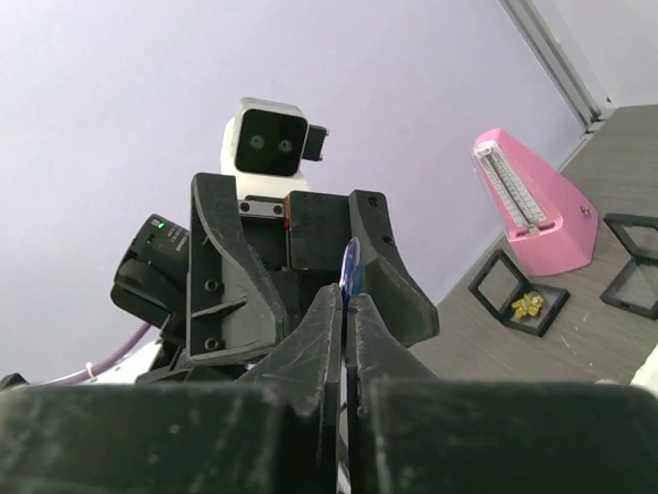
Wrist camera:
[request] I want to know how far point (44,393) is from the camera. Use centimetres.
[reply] 3.5 cm
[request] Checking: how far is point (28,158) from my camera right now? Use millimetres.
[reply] 657 mm
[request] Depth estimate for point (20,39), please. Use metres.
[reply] 0.630 m
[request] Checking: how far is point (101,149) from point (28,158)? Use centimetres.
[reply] 8.8 cm
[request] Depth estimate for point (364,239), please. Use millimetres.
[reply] 276 mm
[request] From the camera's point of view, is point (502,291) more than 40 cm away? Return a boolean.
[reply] true
